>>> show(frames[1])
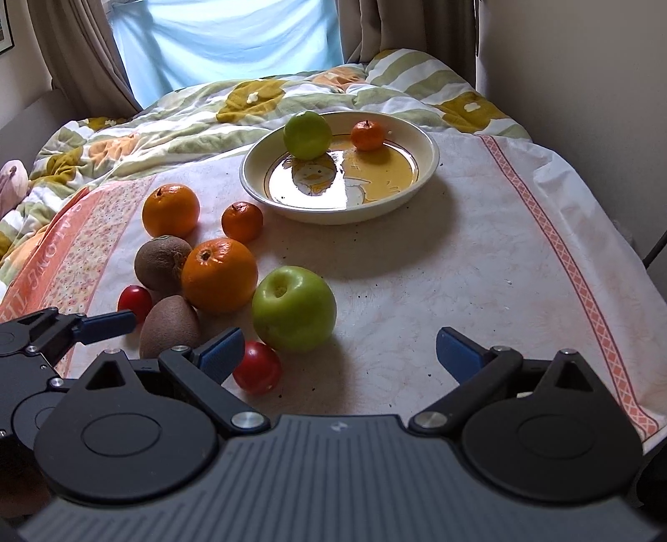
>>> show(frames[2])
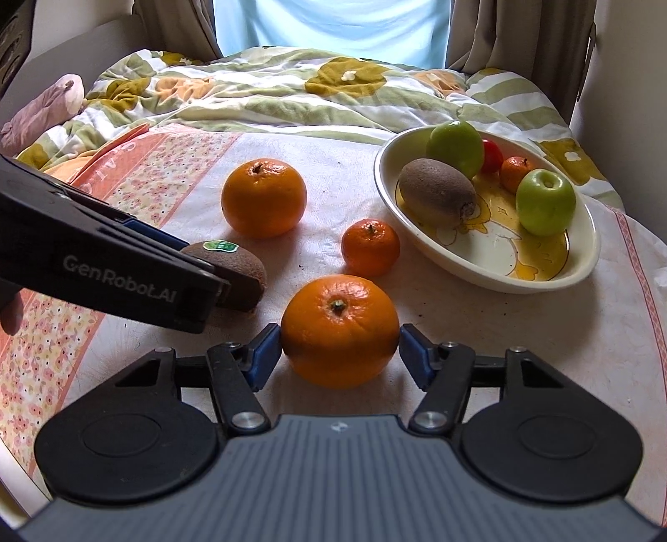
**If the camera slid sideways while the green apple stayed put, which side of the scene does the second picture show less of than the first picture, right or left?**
right

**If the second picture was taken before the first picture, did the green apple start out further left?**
no

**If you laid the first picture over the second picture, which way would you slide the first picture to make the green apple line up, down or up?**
up

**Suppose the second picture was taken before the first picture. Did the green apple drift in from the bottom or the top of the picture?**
the top

